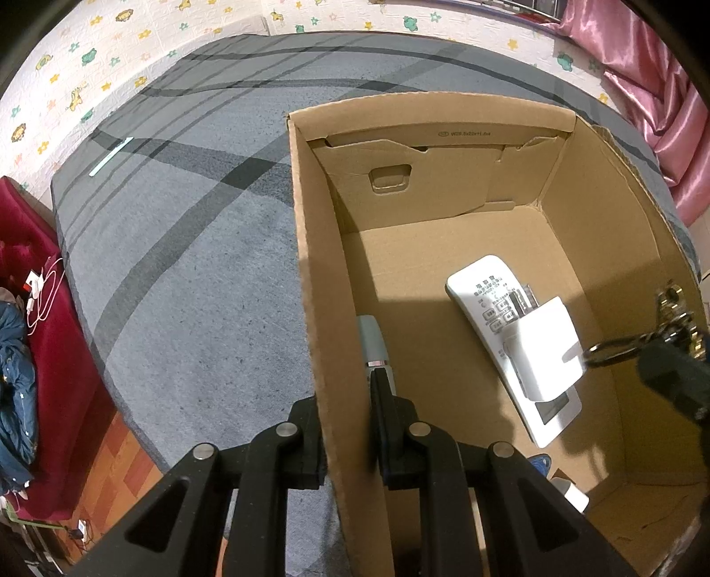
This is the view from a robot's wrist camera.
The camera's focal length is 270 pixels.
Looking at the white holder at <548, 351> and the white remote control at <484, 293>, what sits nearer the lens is the white holder.
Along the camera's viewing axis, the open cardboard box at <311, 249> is 0.092 m out.
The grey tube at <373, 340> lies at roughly 0.165 m from the camera.
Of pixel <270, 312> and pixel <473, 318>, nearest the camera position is pixel <473, 318>.
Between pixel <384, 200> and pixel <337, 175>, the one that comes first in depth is pixel <337, 175>.
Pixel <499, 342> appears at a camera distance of 0.153 m.
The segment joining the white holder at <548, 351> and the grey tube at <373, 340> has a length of 0.105 m.
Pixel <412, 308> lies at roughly 0.192 m from the camera.
